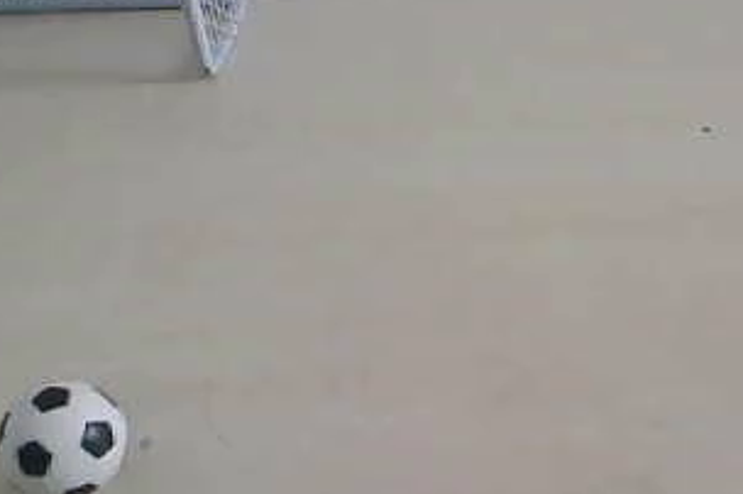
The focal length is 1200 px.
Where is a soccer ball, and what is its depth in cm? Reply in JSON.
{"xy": [64, 434], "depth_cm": 34.4}
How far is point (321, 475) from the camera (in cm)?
36.6
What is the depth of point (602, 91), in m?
0.552
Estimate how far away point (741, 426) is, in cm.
37.4
